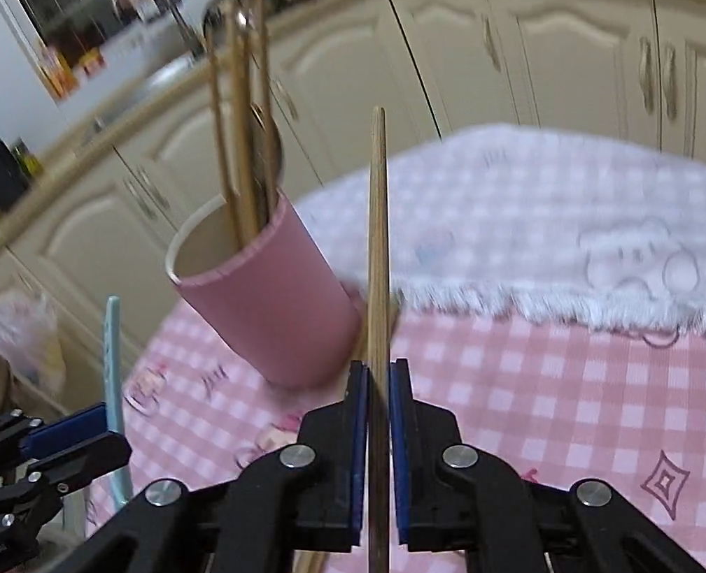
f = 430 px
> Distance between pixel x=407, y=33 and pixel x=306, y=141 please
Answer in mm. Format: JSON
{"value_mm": 442}
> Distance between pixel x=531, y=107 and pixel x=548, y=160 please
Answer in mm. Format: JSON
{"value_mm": 696}
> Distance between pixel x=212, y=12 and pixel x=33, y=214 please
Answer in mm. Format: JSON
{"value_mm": 835}
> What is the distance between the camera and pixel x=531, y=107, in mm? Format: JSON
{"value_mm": 891}
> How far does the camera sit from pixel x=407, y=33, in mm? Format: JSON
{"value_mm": 1105}
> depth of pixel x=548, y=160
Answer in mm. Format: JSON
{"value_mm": 324}
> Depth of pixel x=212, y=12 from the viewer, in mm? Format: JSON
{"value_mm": 1149}
